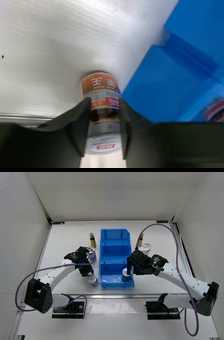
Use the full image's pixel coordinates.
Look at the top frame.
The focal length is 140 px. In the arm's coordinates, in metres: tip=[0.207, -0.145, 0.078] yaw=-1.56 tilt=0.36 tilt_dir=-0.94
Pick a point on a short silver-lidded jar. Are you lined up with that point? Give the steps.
Short silver-lidded jar: pixel (99, 84)
Going straight down, the gripper lands at: (103, 97)
Offset right in the picture ≈ 0.002 m
Offset up in the picture ≈ 0.000 m
Picture right, in the arm's axes = (cos(yaw), sin(yaw)) = (cos(-1.56), sin(-1.56)) = (0.011, -1.000)
Picture up, in the arm's axes = (-sin(yaw), cos(yaw)) = (1.000, 0.011)
Move = offset right × picture right + offset up × picture up = 0.002 × (0.011, -1.000) + 0.000 × (1.000, 0.011) = (0.000, -0.002) m
Goal = tip + move = (0.207, -0.145) + (0.000, -0.002) = (0.207, -0.147) m
Length of the move = √(0.000² + (-0.002)²) = 0.002 m
Lined up (within 0.02 m)? 0.002 < 0.02, so yes
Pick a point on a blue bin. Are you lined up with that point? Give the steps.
Blue bin: pixel (182, 84)
Going straight down, the gripper lands at: (103, 97)
Offset right in the picture ≈ 0.081 m
Offset up in the picture ≈ 0.017 m
Picture right, in the arm's axes = (cos(yaw), sin(yaw)) = (cos(-1.56), sin(-1.56)) = (0.011, -1.000)
Picture up, in the arm's axes = (-sin(yaw), cos(yaw)) = (1.000, 0.011)
Move = offset right × picture right + offset up × picture up = 0.081 × (0.011, -1.000) + 0.017 × (1.000, 0.011) = (0.018, -0.081) m
Goal = tip + move = (0.207, -0.145) + (0.018, -0.081) = (0.225, -0.226) m
Length of the move = √(0.018² + (-0.081)²) = 0.083 m
Lined up (within 0.02 m)? 0.083 ≥ 0.02, so no
